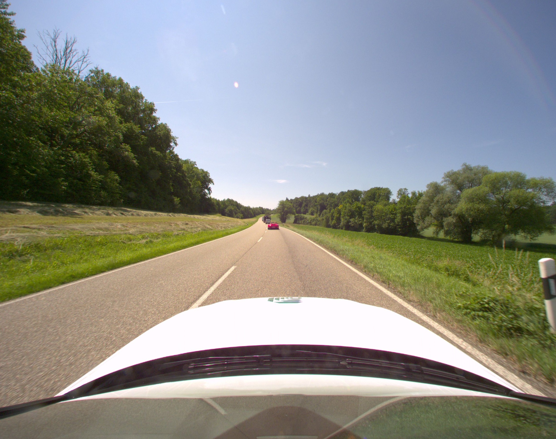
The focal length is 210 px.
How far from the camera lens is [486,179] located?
5576 centimetres

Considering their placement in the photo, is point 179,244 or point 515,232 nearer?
point 179,244

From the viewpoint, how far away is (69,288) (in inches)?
196

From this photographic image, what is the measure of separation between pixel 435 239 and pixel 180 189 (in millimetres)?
89161

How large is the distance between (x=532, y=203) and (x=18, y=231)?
8355 centimetres

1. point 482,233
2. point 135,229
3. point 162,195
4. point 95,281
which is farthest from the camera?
point 482,233

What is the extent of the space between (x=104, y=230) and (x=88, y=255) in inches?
135

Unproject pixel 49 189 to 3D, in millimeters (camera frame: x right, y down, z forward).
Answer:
(-20687, -2540, 18509)

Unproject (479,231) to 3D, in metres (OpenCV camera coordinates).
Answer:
(59.86, 4.01, 62.88)

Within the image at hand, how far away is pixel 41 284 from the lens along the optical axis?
5.03 m

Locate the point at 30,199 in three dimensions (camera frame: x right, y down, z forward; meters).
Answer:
(-21.29, -1.57, 17.65)

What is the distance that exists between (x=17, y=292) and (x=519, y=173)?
8181cm

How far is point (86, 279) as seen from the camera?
570cm

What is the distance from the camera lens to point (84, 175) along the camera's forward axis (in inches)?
926

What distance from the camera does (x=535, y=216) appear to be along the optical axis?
51.2 metres

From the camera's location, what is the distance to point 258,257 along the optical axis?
8.49m

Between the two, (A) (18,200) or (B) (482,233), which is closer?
(A) (18,200)

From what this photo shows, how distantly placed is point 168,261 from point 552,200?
81.7 metres

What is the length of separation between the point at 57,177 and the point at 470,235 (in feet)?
306

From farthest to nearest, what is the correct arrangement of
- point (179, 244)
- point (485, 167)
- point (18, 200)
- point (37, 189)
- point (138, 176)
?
point (485, 167), point (138, 176), point (37, 189), point (18, 200), point (179, 244)

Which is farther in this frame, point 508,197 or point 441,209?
point 441,209

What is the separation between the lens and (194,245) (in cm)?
1349

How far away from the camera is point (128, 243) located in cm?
1143
